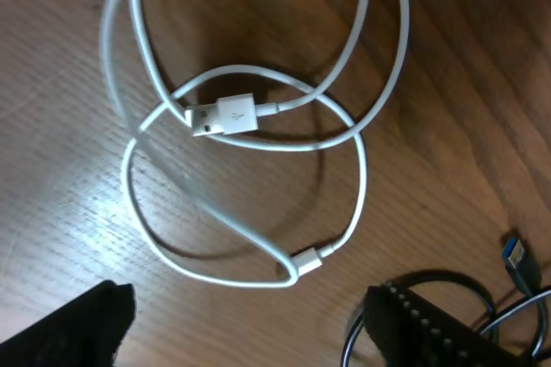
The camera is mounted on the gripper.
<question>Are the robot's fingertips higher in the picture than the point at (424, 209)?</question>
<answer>no</answer>
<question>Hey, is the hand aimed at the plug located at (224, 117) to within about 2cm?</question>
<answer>no</answer>
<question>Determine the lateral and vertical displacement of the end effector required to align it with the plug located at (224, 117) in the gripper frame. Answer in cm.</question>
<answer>0.9 left; 3.9 up</answer>
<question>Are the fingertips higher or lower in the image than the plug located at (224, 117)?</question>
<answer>lower</answer>
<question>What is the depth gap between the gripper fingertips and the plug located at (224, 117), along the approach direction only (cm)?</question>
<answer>5.4</answer>
